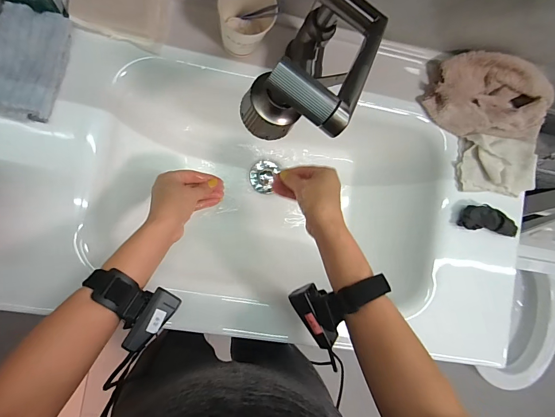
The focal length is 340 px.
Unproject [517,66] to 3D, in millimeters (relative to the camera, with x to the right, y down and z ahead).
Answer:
(350, -209, 528)

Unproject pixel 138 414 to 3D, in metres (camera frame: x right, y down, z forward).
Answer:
(-0.155, 0.229, 0.362)

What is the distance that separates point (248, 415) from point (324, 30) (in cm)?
44.1

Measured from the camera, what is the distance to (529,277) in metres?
1.15

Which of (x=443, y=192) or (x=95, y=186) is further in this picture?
(x=443, y=192)

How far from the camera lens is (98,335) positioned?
1.032ft

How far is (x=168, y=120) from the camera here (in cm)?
53.1

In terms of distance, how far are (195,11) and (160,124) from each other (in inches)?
6.73

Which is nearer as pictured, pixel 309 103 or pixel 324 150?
pixel 309 103

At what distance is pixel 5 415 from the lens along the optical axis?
0.23 m

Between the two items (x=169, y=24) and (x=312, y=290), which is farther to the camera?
(x=169, y=24)

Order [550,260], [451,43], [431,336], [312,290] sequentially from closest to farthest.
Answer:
[312,290]
[451,43]
[431,336]
[550,260]

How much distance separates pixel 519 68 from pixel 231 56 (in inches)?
16.76

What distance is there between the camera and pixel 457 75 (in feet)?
1.72

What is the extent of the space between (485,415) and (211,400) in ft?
5.68

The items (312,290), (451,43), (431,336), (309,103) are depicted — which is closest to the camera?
(309,103)

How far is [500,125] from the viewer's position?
21.42 inches

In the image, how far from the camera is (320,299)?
381 mm

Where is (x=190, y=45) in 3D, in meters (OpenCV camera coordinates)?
(-0.128, -0.237, 0.478)

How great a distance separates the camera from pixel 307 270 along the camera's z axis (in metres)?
0.57

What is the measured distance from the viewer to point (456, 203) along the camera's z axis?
1.810 feet

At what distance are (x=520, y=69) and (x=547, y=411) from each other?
166.9cm

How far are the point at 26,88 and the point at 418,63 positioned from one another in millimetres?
560
